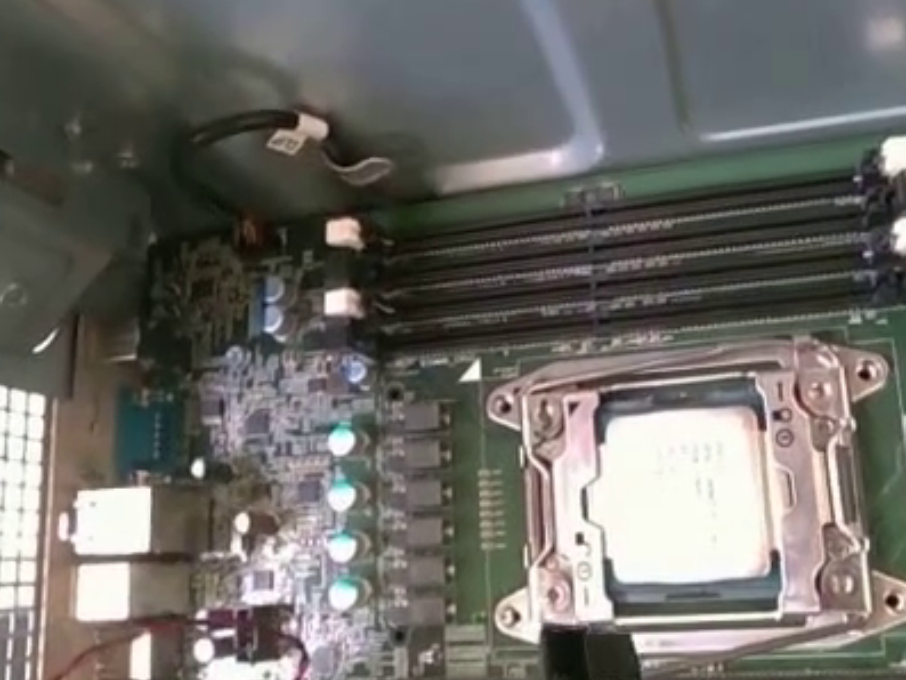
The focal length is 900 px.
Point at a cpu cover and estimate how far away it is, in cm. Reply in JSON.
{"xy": [822, 516], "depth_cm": 21.5}
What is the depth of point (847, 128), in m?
0.230
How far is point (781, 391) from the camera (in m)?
0.220
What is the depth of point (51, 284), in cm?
21.8
